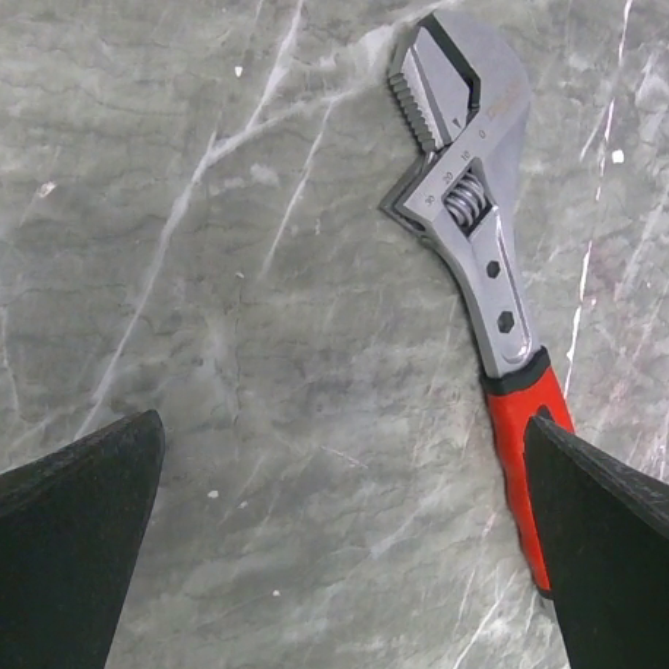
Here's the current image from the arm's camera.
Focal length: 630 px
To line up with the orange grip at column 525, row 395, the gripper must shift right.
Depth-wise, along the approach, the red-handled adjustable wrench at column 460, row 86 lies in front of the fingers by four inches.
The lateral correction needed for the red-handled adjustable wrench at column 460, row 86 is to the right.
